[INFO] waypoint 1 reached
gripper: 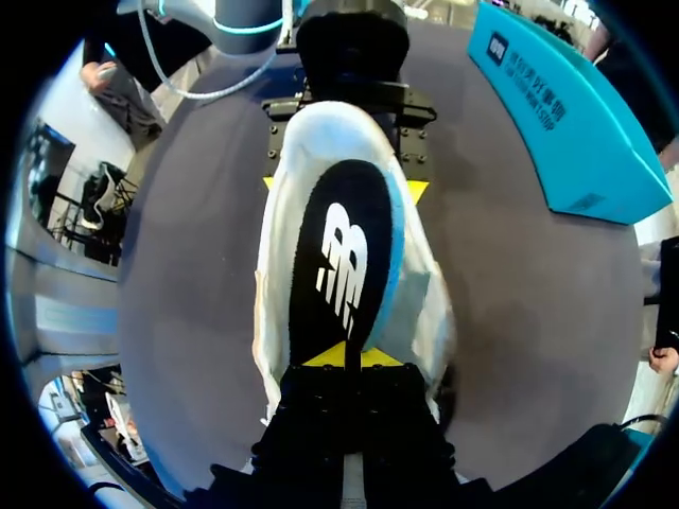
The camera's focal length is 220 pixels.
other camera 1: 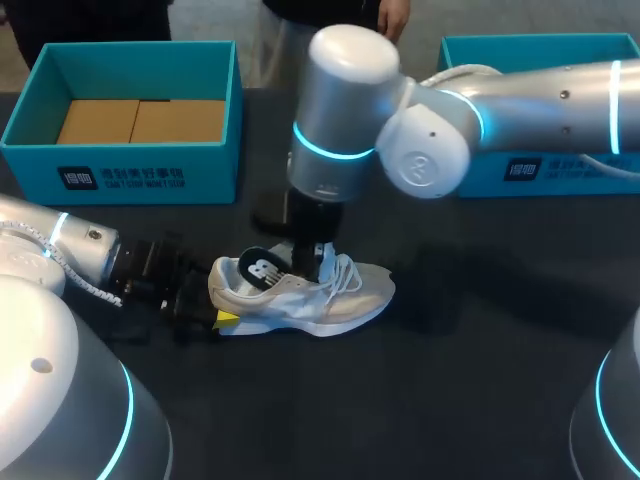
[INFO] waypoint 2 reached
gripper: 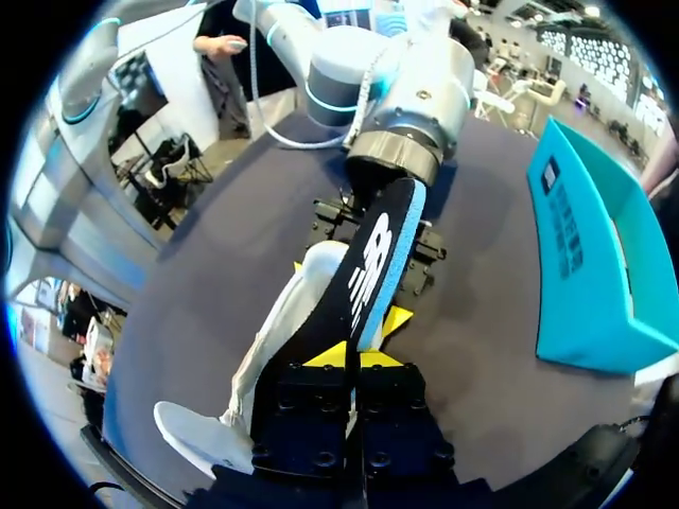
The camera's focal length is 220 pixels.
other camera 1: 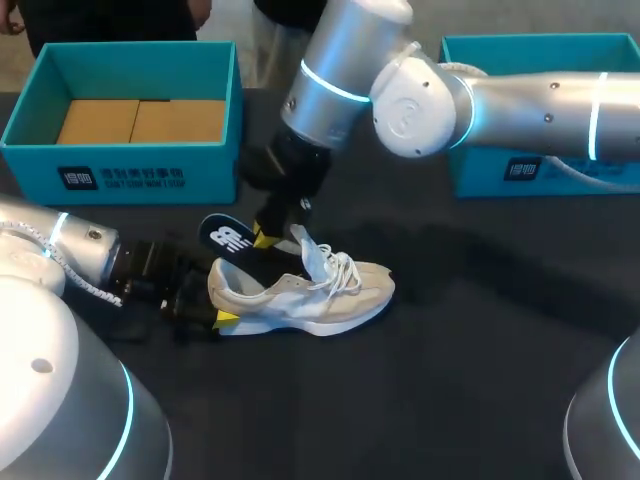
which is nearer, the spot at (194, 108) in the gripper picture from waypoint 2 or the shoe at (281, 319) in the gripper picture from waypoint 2 the shoe at (281, 319) in the gripper picture from waypoint 2
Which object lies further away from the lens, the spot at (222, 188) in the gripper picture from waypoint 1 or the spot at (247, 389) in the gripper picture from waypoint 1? the spot at (222, 188) in the gripper picture from waypoint 1
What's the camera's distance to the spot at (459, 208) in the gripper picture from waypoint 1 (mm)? 190 mm
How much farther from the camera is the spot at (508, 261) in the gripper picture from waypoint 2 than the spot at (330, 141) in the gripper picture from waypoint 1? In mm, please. 150 mm
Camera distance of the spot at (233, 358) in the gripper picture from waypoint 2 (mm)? 221 mm
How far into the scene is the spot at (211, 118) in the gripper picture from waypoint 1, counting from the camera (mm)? 259 mm
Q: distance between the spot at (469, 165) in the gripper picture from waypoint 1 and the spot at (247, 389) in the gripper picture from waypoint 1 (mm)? 319 mm
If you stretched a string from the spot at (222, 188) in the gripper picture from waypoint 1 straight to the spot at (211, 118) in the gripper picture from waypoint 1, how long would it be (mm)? 177 mm
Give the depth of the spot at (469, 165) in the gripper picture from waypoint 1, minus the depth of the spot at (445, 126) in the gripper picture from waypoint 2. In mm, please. 28 mm
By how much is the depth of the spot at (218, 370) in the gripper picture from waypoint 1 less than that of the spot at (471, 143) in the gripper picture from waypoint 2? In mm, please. 210 mm
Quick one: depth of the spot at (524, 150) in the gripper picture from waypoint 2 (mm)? 379 mm
